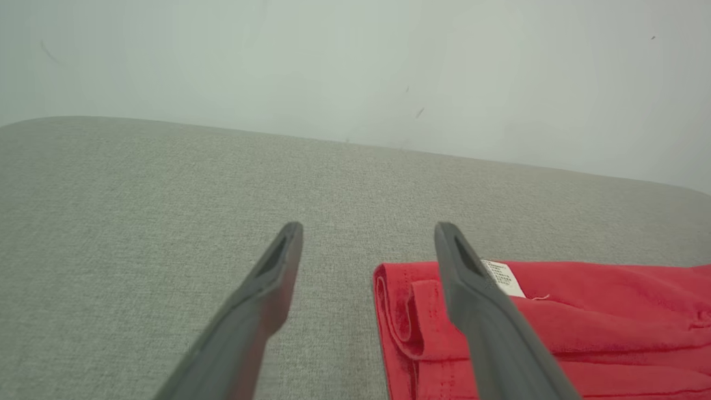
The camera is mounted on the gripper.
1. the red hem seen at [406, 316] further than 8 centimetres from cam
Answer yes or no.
Yes.
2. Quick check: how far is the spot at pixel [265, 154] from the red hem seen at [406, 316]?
Approx. 23.2 centimetres.
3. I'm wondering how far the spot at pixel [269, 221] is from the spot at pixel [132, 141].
Approx. 19.6 centimetres.
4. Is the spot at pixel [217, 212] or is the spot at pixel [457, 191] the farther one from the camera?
The spot at pixel [457, 191].
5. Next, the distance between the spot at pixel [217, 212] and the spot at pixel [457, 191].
Approx. 22.3 centimetres.
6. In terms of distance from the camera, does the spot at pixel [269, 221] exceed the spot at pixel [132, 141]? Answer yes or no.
No.
